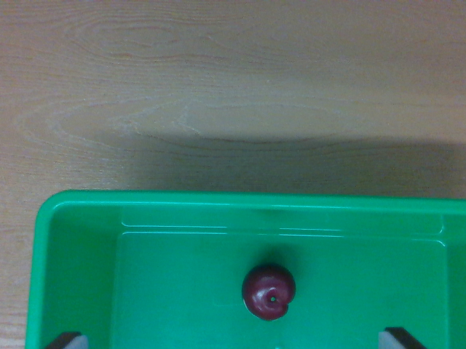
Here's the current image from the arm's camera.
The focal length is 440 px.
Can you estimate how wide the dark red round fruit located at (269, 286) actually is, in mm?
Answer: Around 47 mm.
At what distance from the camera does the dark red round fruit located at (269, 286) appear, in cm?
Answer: Around 41.4 cm.
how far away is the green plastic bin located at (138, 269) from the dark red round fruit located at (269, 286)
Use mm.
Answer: Around 141 mm.
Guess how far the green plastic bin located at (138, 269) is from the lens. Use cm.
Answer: Around 46.1 cm.
